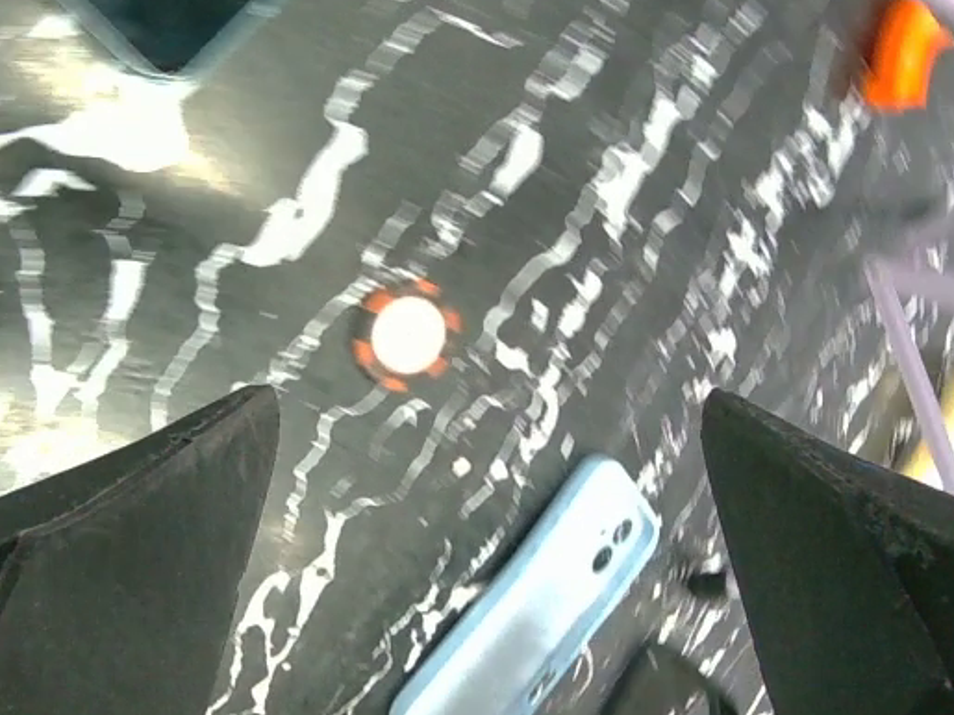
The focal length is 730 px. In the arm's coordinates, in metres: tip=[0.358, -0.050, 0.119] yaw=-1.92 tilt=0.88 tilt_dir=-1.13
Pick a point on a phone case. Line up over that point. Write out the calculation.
Phone case: pixel (665, 710)
Where the gripper would land: (278, 302)
Offset right in the image ~ 0.128 m
Offset up in the image ~ -0.189 m
Image right, in the arm's axes = (cos(yaw), sin(yaw)) = (cos(-1.92), sin(-1.92)) = (-0.342, -0.940)
Image up, in the arm's axes = (-sin(yaw), cos(yaw)) = (0.940, -0.342)
Move = offset right * image right + offset up * image up = 0.128 * (-0.342, -0.940) + (-0.189) * (0.940, -0.342) = (-0.221, -0.056) m
Goal = tip + move = (0.358, -0.050) + (-0.221, -0.056) = (0.137, -0.106) m
Distance to move = sqrt((-0.221)**2 + (-0.056)**2) = 0.228 m
Lined up before moving (within 0.02 m)? 0.228 >= 0.02, so no
